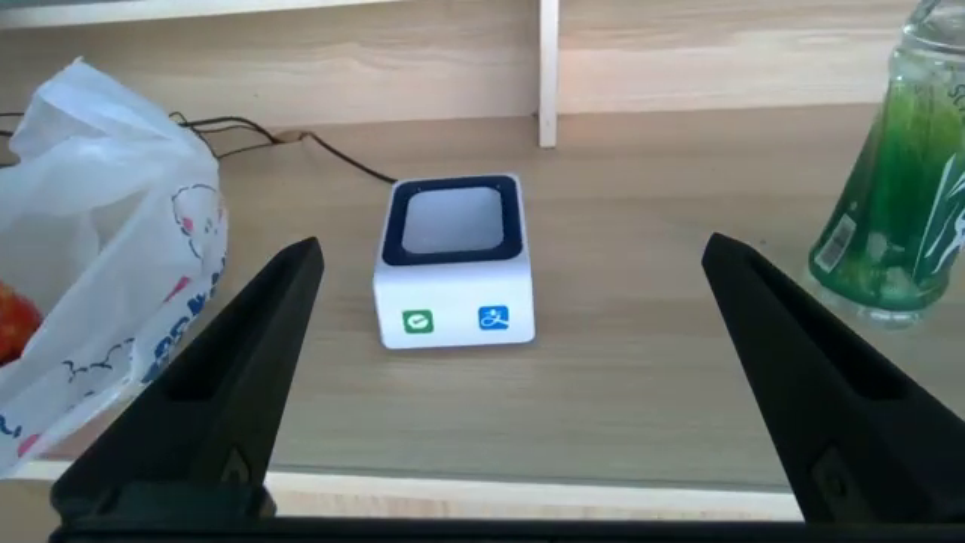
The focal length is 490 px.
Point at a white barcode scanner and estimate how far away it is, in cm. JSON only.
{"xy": [456, 264], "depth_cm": 28.7}
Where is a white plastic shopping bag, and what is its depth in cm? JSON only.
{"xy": [106, 302], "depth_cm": 29.3}
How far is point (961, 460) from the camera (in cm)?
6.4
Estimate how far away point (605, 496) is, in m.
0.23
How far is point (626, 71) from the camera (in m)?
0.58
